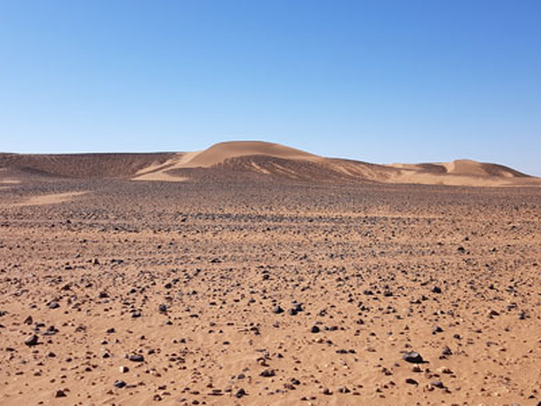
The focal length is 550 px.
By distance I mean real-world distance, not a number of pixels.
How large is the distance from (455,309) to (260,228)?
358 inches

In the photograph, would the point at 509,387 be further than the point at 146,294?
No

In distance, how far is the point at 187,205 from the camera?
75.2ft

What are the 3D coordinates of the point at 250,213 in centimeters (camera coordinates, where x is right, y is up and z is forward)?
(-69, -36, 1975)

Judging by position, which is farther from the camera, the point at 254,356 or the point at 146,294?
the point at 146,294

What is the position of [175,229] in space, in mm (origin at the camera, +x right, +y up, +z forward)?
(-2633, -732, 15481)

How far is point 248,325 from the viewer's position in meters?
6.61

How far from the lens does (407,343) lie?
593cm

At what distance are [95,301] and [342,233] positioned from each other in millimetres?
8264

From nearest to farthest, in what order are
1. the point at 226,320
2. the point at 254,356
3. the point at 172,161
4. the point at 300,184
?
the point at 254,356
the point at 226,320
the point at 300,184
the point at 172,161

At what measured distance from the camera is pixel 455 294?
7.85m

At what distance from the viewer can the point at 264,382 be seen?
16.5ft

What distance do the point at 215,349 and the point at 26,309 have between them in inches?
117

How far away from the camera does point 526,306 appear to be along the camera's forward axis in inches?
283

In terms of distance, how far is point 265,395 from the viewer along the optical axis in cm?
475

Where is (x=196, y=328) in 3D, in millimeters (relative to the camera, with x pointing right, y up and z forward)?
(-862, -1471, 6546)

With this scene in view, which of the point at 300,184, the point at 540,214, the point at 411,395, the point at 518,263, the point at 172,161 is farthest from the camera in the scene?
the point at 172,161

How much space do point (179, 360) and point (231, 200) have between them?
63.3 ft

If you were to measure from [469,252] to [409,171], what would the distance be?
5608cm

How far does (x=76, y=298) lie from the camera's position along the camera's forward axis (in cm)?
781

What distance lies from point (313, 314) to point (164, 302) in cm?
208

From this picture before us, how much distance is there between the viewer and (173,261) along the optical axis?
10.6m

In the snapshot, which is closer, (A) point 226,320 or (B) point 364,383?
(B) point 364,383
